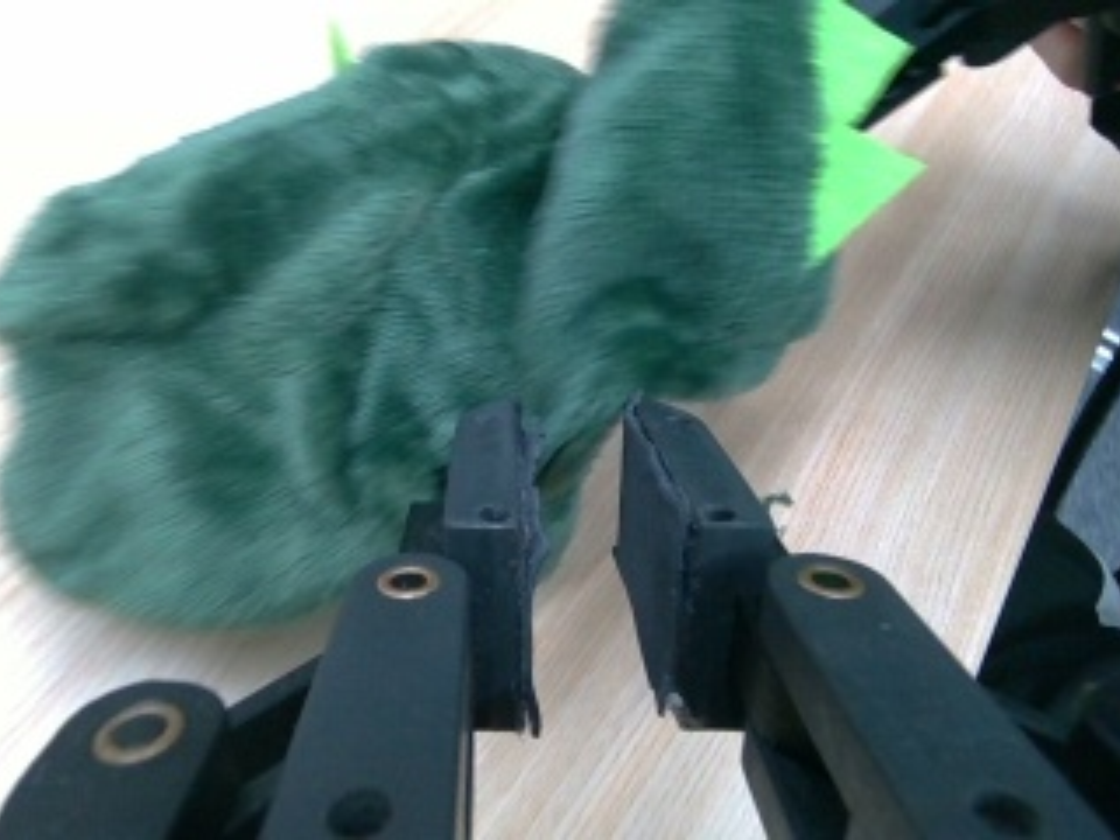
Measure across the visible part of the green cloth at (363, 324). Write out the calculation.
Real size ~ 16.3 cm
Edges: (19, 419), (809, 203)
Size in pixels = sqrt((809 - 19)**2 + (419 - 203)**2) = 819 px
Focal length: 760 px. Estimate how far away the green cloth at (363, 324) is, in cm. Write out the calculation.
Distance = focal length * real size / size in pixels = 760 * 16.3 / 819 = 15.1 cm
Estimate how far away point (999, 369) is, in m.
0.23
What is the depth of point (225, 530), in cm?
15.7
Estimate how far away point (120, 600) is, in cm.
15.9
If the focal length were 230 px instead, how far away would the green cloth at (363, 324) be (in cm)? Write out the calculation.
Distance = focal length * real size / size in pixels = 230 * 16.3 / 819 = 4.6 cm
